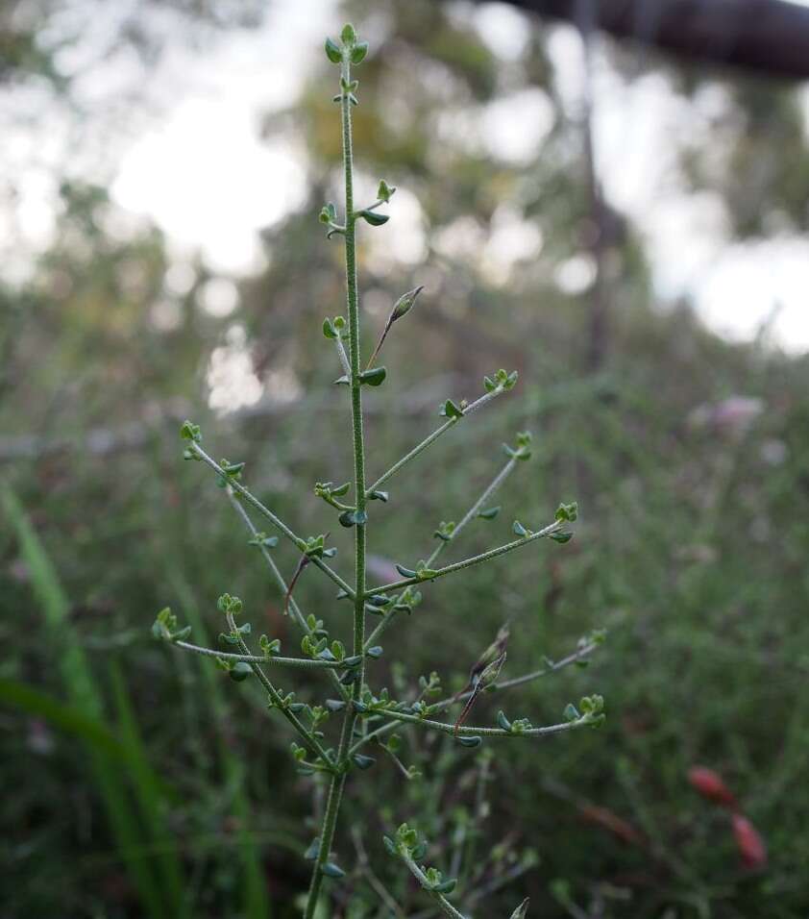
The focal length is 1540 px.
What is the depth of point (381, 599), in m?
0.320
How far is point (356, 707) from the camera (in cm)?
32.0
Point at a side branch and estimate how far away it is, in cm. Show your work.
Position in the image: (488, 730)
Opposite edges: (386, 716), (590, 724)
Size in pixels = sqrt((590 - 386)**2 + (724 - 716)**2) = 204 px
True size ~ 4.1 cm
Depth = focal length * true size / size in pixels = 1540 * 4.1 / 204 = 31.0 cm
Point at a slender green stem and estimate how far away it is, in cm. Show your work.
Position in the image: (491, 688)
Opposite edges: (349, 752), (597, 646)
Size in pixels = sqrt((597 - 349)**2 + (752 - 646)**2) = 270 px
True size ~ 6.1 cm
Depth = focal length * true size / size in pixels = 1540 * 6.1 / 270 = 34.8 cm
